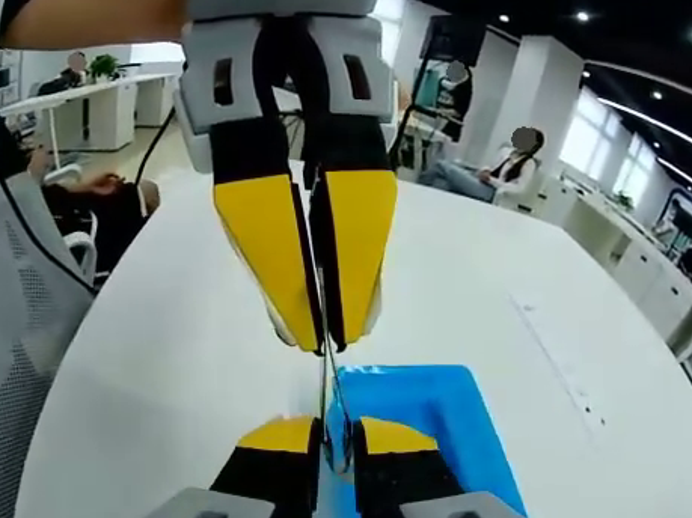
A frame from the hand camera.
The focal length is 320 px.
Input: Need depth of point x=448, y=80 from the camera. Reply in plain English.
Output: The camera's distance to point x=448, y=80 comes out to 66.1 inches.
Input: What's the length of the vector from point x=327, y=511 to point x=551, y=103? Reply in plain English.
Output: The 3D distance between point x=327, y=511 and point x=551, y=103 comes to 180.2 inches.
Input: How far from the camera would you say point x=210, y=15 is? Reply in plain English.
Output: The distance from the camera to point x=210, y=15 is 3.6 inches.
Input: For this image, determine the depth of point x=551, y=103. Reply in plain English.
Output: Seen from the camera, point x=551, y=103 lies at a depth of 124.0 inches.
Input: As seen in the photo, which lies farther from the camera: point x=101, y=146 or point x=529, y=443? Reply in plain English.
Output: Of point x=101, y=146 and point x=529, y=443, the more distant from the viewpoint is point x=101, y=146.
Input: Point x=293, y=386 is how far from the camera? Reply in plain English.
Output: The z-distance from the camera to point x=293, y=386 is 10.1 inches.
